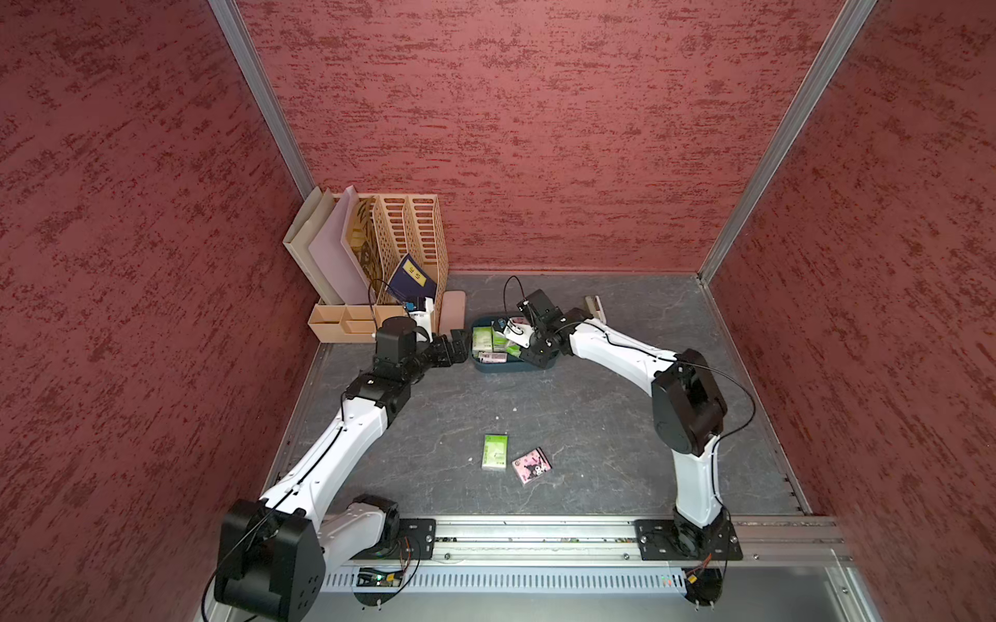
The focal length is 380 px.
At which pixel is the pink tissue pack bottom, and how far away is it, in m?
(536, 462), 0.827 m
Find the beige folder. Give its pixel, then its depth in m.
(304, 229), 0.904 m
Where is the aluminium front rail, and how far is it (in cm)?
(792, 538), 77.5 cm
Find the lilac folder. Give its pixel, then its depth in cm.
(328, 248), 92.0 cm
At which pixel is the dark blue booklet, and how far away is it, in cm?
(409, 282), 106.8 cm
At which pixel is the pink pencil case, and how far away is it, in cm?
(453, 315), 109.7 cm
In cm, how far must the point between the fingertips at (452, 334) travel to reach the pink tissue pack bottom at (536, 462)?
33.8
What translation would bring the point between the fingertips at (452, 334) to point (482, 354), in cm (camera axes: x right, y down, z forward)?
5.4, 6.3, 14.7
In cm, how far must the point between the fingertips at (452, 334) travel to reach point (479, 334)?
17.7
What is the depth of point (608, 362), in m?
0.615
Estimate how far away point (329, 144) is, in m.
0.936
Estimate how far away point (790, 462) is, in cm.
90.7
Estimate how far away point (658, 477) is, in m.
0.837
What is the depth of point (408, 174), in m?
0.998
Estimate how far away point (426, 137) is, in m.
0.921
